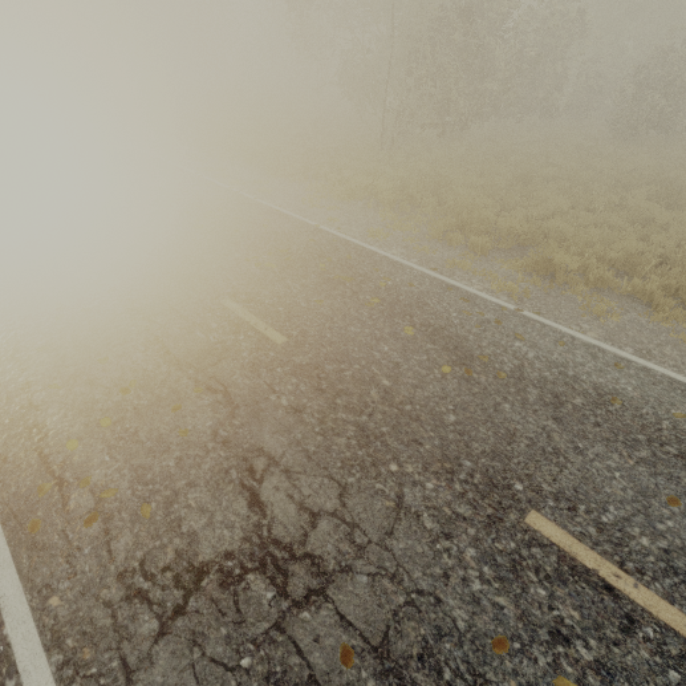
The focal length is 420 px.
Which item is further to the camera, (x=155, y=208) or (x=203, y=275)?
(x=155, y=208)

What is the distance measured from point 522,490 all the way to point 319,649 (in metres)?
2.36

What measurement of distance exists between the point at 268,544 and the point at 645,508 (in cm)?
352

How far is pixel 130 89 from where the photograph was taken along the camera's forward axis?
1102 inches

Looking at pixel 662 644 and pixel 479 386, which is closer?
pixel 662 644

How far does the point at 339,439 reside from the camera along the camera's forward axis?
465 centimetres

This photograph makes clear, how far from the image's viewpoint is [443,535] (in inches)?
154

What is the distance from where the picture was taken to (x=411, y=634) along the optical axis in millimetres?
3304

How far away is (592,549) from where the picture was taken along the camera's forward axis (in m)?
3.93

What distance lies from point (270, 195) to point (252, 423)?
8.82 meters

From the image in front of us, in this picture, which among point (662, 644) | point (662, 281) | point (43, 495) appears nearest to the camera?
point (662, 644)

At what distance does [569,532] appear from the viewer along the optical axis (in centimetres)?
404

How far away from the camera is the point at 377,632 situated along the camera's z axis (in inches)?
130

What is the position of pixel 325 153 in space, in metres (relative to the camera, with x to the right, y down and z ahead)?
(-0.66, -6.90, 14.97)

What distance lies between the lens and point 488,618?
11.3 feet

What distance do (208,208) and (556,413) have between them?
8599mm

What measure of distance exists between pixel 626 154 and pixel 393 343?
57.1ft

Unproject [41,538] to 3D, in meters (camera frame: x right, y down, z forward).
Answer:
(-2.65, 1.70, 3.65)

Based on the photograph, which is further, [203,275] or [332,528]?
[203,275]

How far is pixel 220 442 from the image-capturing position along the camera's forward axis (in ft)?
14.8

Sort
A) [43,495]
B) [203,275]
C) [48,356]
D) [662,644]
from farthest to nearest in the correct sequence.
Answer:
[203,275] > [48,356] > [43,495] > [662,644]

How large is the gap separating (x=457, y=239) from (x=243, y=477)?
24.3 ft

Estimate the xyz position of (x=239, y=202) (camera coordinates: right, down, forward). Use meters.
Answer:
(-2.72, -3.69, 10.69)
